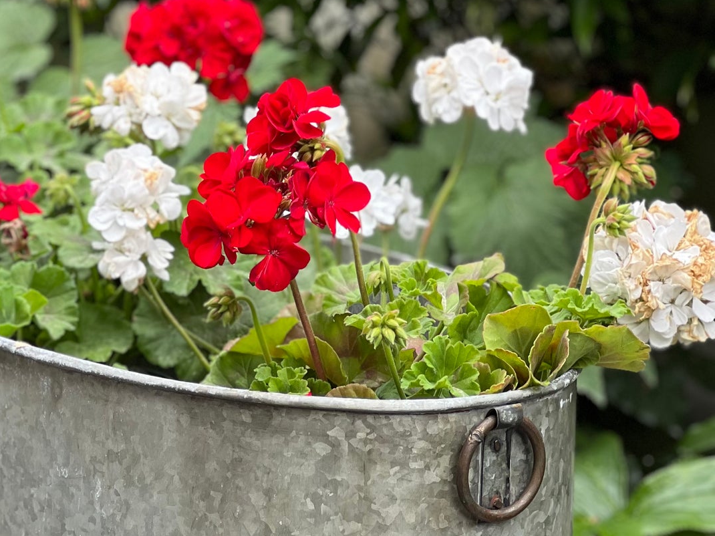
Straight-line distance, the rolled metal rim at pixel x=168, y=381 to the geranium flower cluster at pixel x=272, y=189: 111 millimetres.
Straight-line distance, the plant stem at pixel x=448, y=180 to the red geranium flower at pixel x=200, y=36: 186 millimetres.
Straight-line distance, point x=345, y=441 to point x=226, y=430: 61 millimetres.
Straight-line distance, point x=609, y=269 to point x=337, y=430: 191 millimetres.
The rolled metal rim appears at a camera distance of 1054 millimetres.
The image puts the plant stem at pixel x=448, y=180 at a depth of 1351 millimetres.
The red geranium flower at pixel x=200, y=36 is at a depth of 1324 millimetres.
